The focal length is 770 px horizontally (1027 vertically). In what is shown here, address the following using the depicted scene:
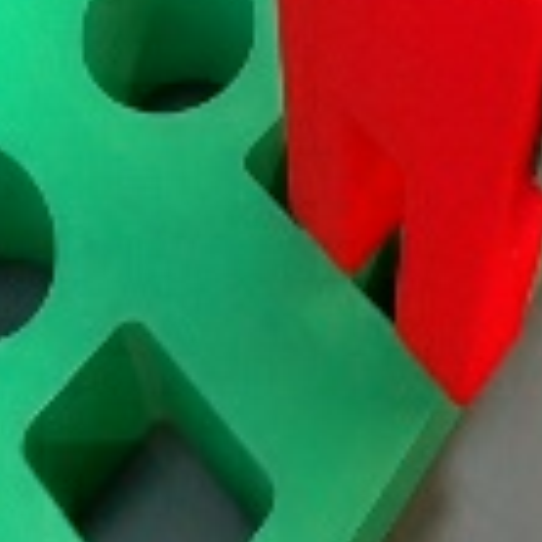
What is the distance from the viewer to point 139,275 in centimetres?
20.3

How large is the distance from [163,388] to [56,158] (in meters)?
0.056

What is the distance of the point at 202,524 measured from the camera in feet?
0.751

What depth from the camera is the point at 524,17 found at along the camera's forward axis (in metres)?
0.102

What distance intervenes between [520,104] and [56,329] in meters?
0.128

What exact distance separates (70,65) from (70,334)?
0.066 m

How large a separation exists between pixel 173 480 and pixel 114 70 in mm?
105

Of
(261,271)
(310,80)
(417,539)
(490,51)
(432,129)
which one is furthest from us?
(417,539)

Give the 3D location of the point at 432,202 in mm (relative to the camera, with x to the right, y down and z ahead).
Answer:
(31, -10, 144)

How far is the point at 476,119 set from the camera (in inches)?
4.78

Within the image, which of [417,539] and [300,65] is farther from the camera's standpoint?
[417,539]

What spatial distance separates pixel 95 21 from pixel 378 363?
125mm

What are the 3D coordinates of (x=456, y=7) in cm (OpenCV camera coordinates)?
(2.8, -3.0, 11.2)

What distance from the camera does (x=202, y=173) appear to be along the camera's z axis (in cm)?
21.4

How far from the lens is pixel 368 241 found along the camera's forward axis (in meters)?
0.196

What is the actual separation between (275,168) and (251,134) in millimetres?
15

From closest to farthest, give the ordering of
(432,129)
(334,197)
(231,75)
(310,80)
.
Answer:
(432,129), (310,80), (334,197), (231,75)

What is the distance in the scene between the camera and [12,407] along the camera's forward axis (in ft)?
0.626

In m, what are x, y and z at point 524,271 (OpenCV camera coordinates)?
(0.052, 0.000, 0.153)

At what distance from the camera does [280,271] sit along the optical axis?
0.663 feet

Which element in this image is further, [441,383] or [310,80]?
[441,383]

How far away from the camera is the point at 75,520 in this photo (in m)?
0.230

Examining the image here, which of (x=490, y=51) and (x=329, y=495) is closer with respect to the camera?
(x=490, y=51)
